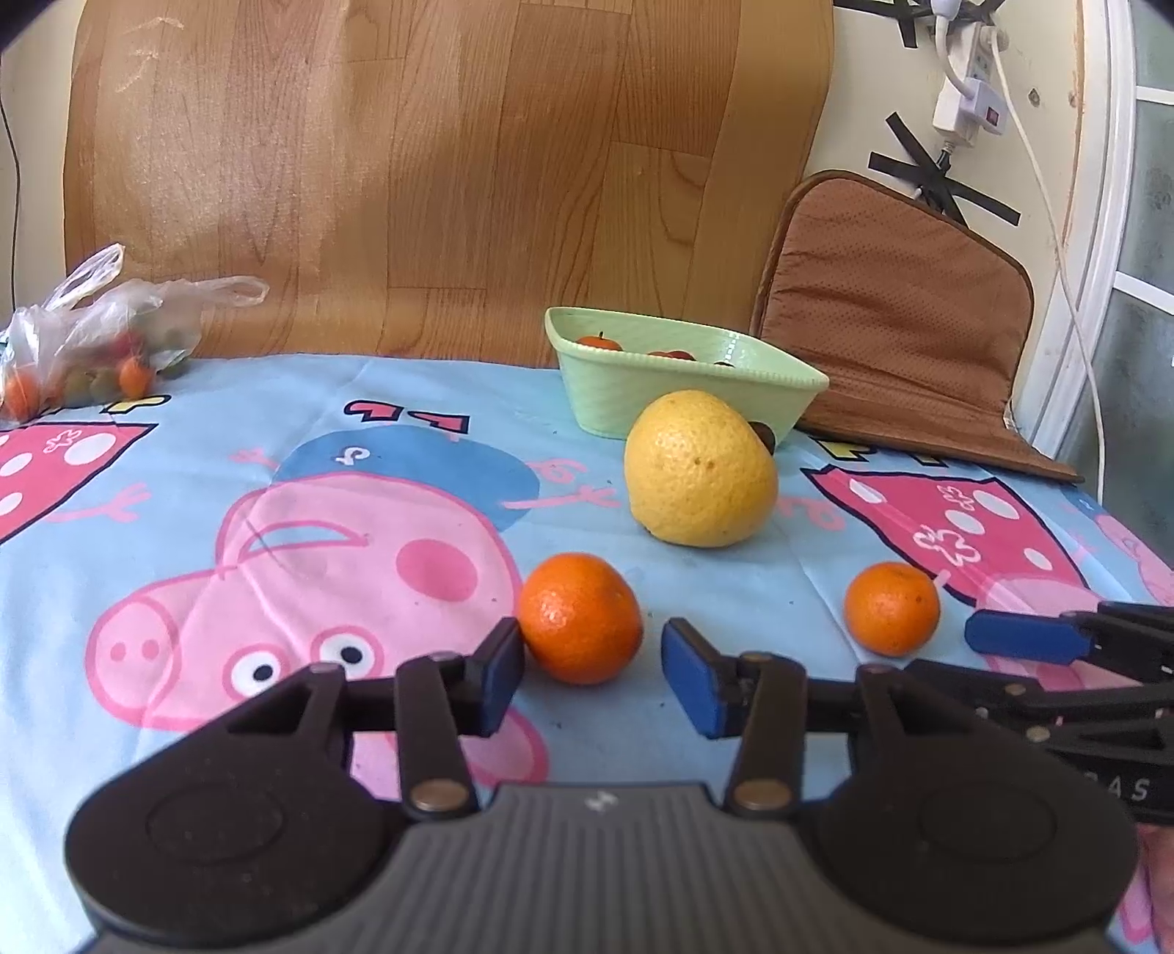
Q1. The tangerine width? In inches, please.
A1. 1.2

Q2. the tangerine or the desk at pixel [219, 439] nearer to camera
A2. tangerine

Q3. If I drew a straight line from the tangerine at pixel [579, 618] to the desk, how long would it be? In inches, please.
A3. 9.5

